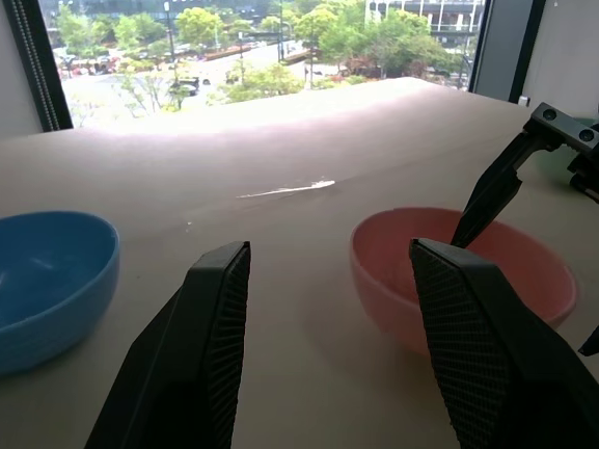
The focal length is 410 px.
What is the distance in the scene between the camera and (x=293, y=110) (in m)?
0.728

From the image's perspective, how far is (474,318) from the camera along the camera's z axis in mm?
70

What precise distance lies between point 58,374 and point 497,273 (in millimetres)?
246

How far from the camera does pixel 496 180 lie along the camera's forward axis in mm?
236

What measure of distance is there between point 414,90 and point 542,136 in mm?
674

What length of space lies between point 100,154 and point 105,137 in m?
0.082

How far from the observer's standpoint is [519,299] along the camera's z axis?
0.070 m

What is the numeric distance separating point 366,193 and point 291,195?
8.1cm

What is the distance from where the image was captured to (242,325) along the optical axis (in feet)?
0.282

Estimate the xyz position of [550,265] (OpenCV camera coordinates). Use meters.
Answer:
(0.143, 0.024, 0.235)

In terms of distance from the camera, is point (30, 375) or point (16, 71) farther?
point (16, 71)

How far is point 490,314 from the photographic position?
6.8 centimetres

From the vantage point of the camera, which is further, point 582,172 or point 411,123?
point 411,123

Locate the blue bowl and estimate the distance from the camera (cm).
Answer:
[30, 284], 29.1 cm

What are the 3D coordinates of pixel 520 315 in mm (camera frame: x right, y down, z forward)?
(36, 15, 67)

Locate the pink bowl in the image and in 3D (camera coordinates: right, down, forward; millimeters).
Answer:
(385, 289), at (44, 33, 210)

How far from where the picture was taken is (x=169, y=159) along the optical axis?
53.0 cm

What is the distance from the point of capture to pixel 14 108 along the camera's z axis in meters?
0.763

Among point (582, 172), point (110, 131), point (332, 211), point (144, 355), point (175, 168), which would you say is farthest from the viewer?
point (110, 131)
